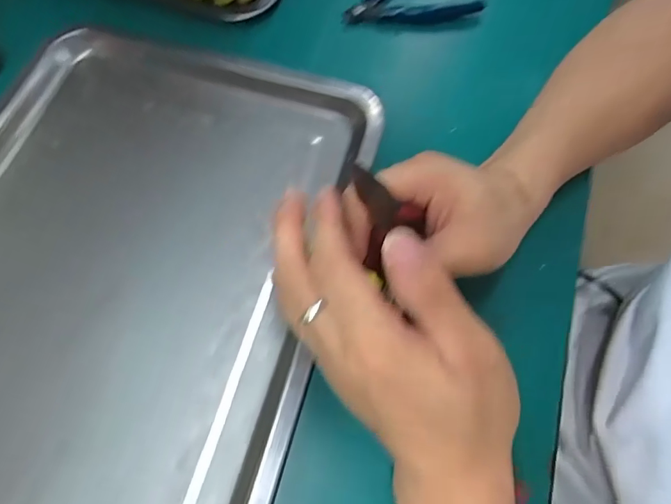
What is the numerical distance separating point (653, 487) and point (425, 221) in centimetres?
25.5

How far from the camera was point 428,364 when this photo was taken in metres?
0.195

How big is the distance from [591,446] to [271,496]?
0.272 m

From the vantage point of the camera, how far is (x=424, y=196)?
24.1cm

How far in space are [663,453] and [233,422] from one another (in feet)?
0.949

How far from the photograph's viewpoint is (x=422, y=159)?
248 mm

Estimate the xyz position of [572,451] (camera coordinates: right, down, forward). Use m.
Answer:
(0.190, 0.161, 0.407)

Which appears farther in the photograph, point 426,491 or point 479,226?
point 479,226

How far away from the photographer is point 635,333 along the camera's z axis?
1.245 feet

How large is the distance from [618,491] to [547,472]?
0.435 feet

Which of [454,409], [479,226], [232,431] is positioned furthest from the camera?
[232,431]

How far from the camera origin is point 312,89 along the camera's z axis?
357 mm

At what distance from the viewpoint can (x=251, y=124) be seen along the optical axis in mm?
360

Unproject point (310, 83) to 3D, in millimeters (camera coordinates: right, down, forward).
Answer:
(-21, -134, 358)

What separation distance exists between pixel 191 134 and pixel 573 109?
27.4 centimetres

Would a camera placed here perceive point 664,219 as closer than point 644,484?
No

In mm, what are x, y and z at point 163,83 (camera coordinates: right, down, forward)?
(-142, -139, 363)

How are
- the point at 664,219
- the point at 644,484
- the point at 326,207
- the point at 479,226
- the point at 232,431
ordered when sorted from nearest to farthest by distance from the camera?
1. the point at 326,207
2. the point at 479,226
3. the point at 232,431
4. the point at 644,484
5. the point at 664,219

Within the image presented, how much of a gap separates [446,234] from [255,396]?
5.97 inches

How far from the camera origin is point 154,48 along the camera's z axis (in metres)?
0.364

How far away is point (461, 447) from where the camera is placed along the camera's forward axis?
0.205 m

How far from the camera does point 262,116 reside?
14.20 inches

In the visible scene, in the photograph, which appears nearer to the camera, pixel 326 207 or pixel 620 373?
pixel 326 207
